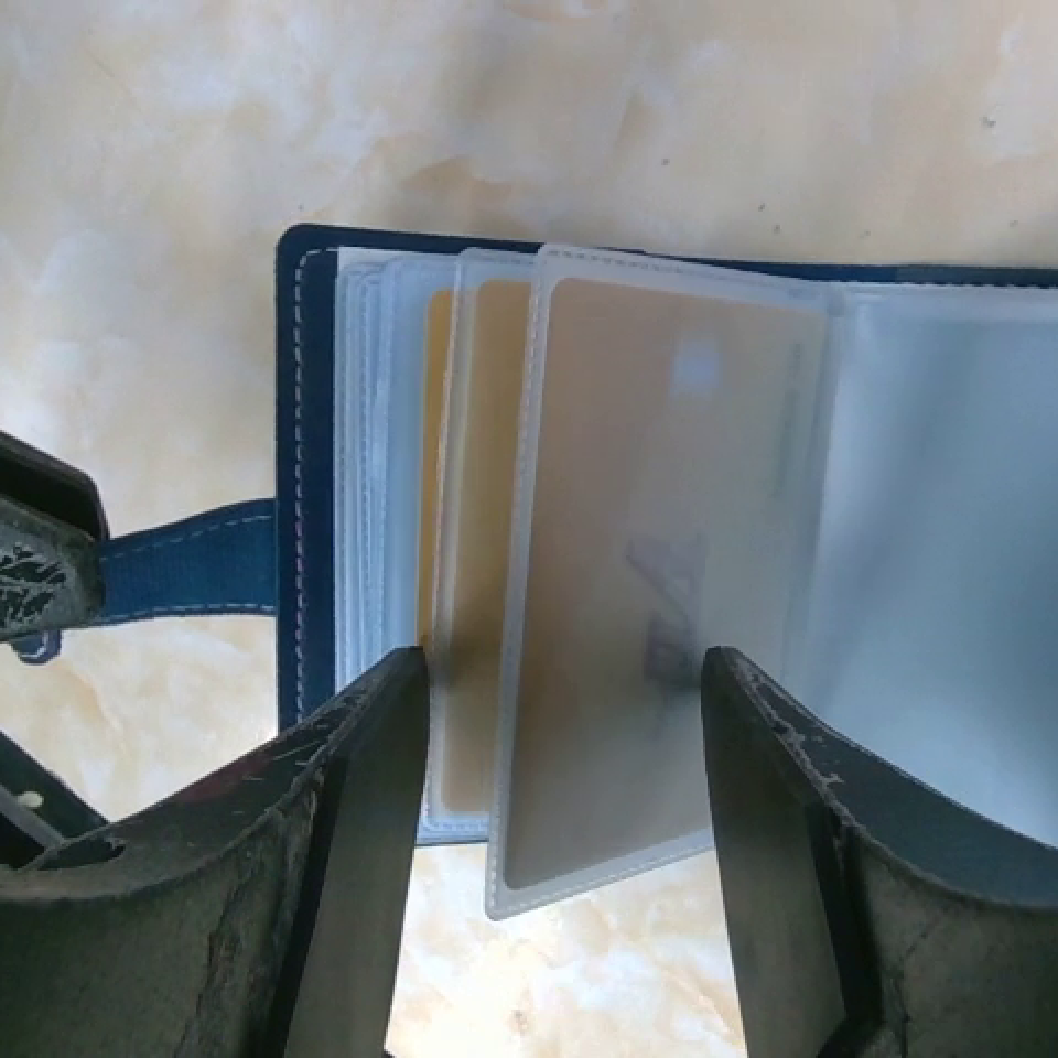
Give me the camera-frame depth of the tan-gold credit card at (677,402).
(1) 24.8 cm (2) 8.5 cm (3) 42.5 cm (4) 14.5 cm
(4)
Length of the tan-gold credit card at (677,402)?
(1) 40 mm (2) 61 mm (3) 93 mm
(3)
